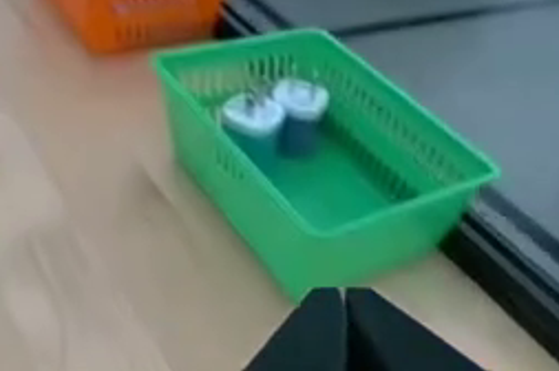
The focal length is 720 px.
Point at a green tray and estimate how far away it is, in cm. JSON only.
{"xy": [332, 155], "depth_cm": 41.5}
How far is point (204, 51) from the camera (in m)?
0.382
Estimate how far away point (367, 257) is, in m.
0.333
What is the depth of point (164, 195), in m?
0.374
